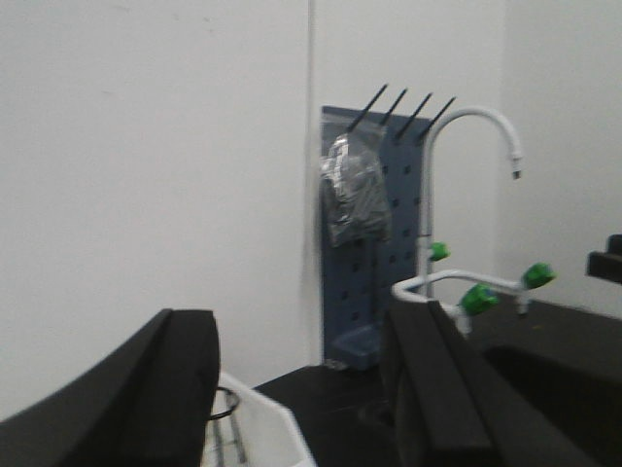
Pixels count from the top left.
Input: Estimate the true distance between the surface at (319, 193) and the tap seen at (474, 112). In cm, please. Leave out the unit.
Output: 33.5
Input: Find the difference in distance from the camera, the tap seen at (474, 112) versus the surface at (482, 396). In cm, please. Leave out the unit.
Output: 84.3
Input: how far between the surface at (511, 191) and the surface at (303, 39)
In cm, please. Leave out the unit.
Output: 90.3
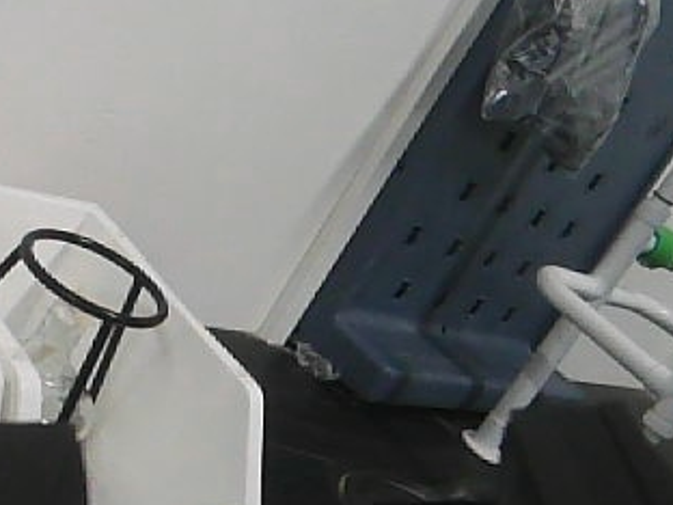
Input: Estimate the true distance between the surface at (279, 130) and the surface at (520, 63). In cm, please. Leave out the unit.
Output: 20.0
Input: Find the difference in distance from the camera, the surface at (434, 273) versus the surface at (279, 130). In cm, please. Leave out the unit.
Output: 14.1
Input: how far between the surface at (559, 59) and the surface at (540, 80)
In cm, please. Leave out the unit.
Output: 2.2
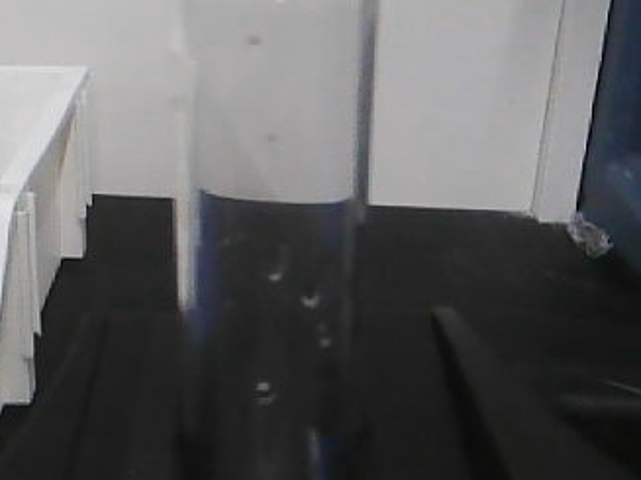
Input: Estimate the true distance between the test tube seen at (273, 253) and the surface at (449, 96). In cm, please. Leave out the unit.
Output: 55.6
Input: how far between the surface at (438, 208) and the surface at (95, 353)
In cm, please. Leave out the unit.
Output: 57.8
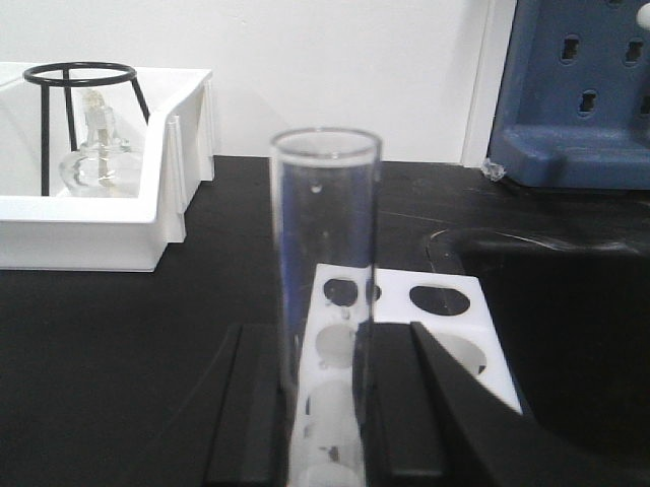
Input: Estimate the true distance between the surface at (328, 35) and the rack seen at (391, 279). In cm, please. Leave out the unit.
Output: 39.0
Input: how far between the surface at (491, 234) and the surface at (139, 322)
In cm, please. Leave out the unit.
Output: 30.4
